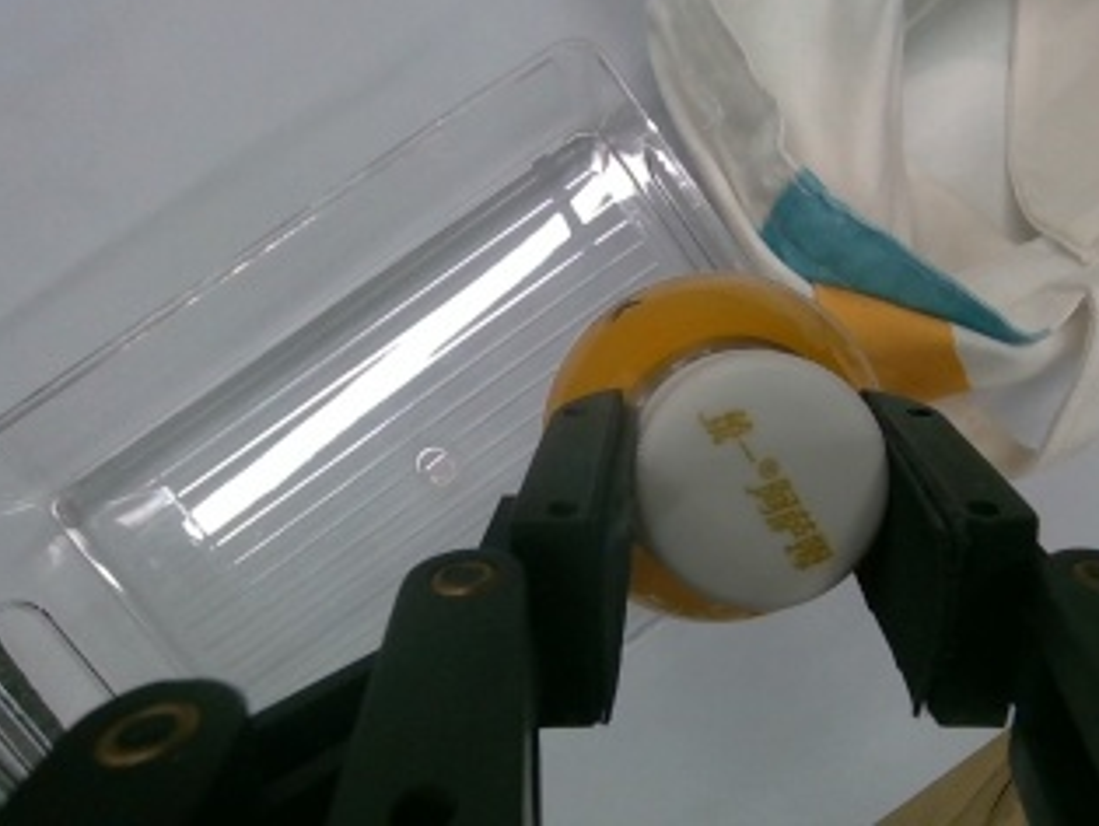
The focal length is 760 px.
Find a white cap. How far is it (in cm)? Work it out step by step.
Position in the image: (757, 432)
Edge pixels: (761, 351), (761, 610)
Size in the image = 610 − 351 = 259 px
True size ≈ 3.2 cm
Distance = focal length × true size / size in the image = 760 × 3.2 / 259 = 9.4 cm
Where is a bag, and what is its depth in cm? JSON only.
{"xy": [1006, 162], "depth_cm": 30.3}
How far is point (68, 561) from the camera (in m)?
0.284
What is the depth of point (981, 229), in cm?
29.0
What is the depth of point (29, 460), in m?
0.281
